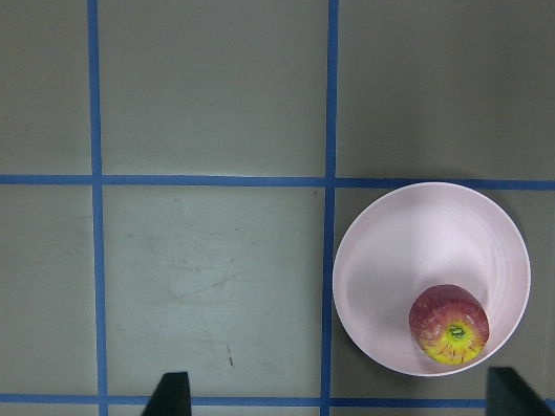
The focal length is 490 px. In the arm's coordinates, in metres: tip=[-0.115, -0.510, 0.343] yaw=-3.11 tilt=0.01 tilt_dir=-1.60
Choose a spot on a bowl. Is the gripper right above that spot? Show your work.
Bowl: pixel (427, 235)
Where the gripper would land: (308, 229)
Gap right in the image ≈ 0.124 m
Gap up in the image ≈ -0.007 m
Image right, in the arm's axes = (cos(yaw), sin(yaw)) = (cos(-3.11), sin(-3.11)) = (-1.000, -0.032)
Image up, in the arm's axes = (-sin(yaw), cos(yaw)) = (0.032, -1.000)
Move = gap right × image right + gap up × image up = 0.124 × (-1.000, -0.032) + (-0.007) × (0.032, -1.000) = (-0.124, 0.003) m
Target = tip + move = (-0.115, -0.510) + (-0.124, 0.003) = (-0.239, -0.507) m
Distance to move = √((-0.124)² + 0.003²) = 0.124 m
Lined up (within 0.02 m)? 0.124 ≥ 0.02, so no
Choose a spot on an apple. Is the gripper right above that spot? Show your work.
Apple: pixel (448, 319)
Where the gripper would land: (308, 229)
Gap right in the image ≈ 0.126 m
Gap up in the image ≈ -0.074 m
Image right, in the arm's axes = (cos(yaw), sin(yaw)) = (cos(-3.11), sin(-3.11)) = (-1.000, -0.032)
Image up, in the arm's axes = (-sin(yaw), cos(yaw)) = (0.032, -1.000)
Move = gap right × image right + gap up × image up = 0.126 × (-1.000, -0.032) + (-0.074) × (0.032, -1.000) = (-0.128, 0.070) m
Target = tip + move = (-0.115, -0.510) + (-0.128, 0.070) = (-0.243, -0.440) m
Distance to move = √((-0.128)² + 0.070²) = 0.146 m
Lined up (within 0.02 m)? 0.146 ≥ 0.02, so no
